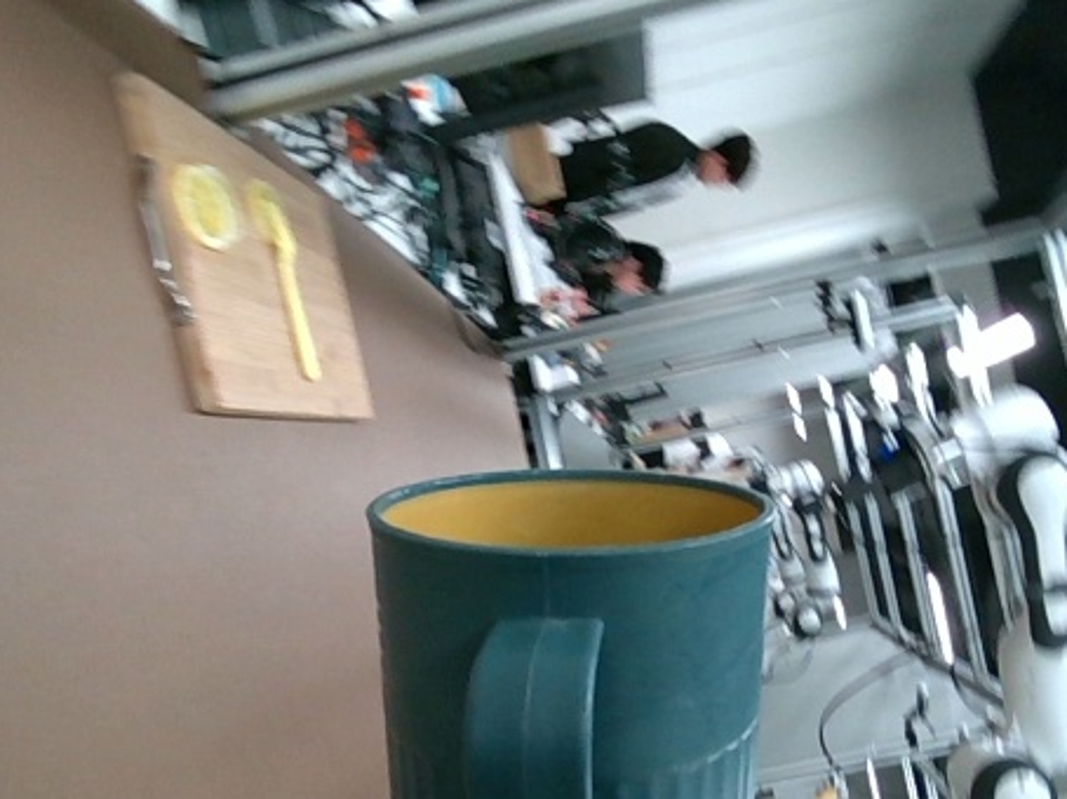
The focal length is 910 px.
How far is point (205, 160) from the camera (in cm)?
69.4
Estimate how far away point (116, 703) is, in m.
0.487
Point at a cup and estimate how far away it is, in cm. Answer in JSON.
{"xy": [574, 614], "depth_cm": 14.7}
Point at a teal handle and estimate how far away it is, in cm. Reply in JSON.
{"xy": [537, 666], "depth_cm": 13.9}
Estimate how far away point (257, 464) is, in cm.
71.5
